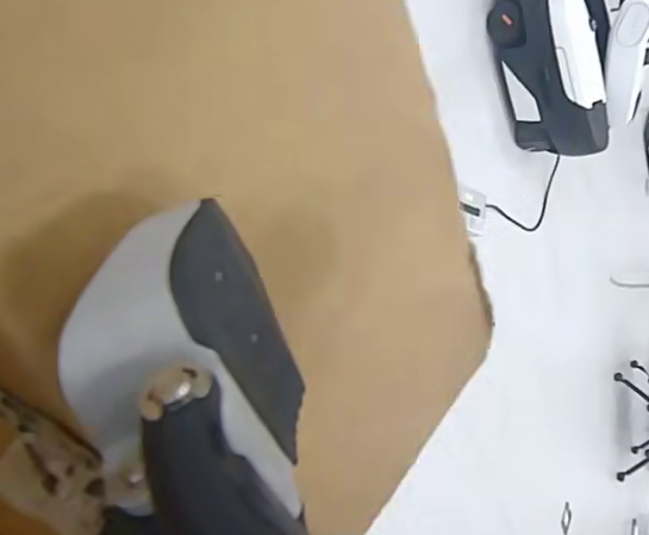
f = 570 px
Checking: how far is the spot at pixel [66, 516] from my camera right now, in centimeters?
12.7
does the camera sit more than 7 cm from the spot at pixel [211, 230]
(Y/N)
Y
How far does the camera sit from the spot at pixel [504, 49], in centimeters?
185.2
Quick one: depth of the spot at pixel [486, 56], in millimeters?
1840
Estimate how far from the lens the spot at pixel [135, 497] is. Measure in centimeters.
9.2
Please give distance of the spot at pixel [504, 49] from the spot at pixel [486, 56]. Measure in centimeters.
8.0
